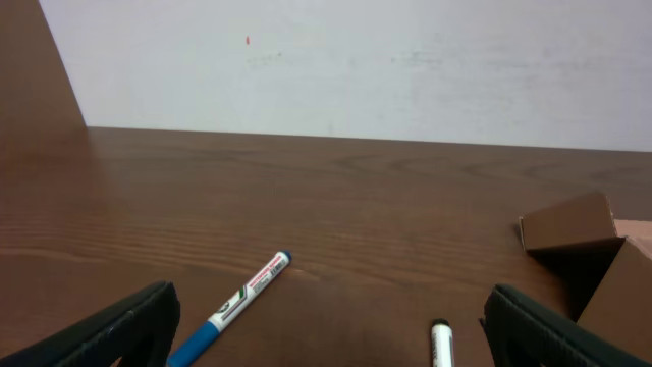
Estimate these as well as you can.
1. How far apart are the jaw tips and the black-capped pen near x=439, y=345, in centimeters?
19.5 centimeters
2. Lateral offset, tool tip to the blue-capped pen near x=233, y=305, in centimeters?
left: 8.1 centimeters
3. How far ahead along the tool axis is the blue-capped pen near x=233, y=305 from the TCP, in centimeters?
13.6 centimeters
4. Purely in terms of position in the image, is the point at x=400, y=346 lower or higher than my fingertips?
lower
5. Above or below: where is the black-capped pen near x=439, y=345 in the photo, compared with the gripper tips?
below
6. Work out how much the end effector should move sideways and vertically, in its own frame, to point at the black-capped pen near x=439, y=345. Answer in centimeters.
right: 8.4 centimeters; down: 14.6 centimeters
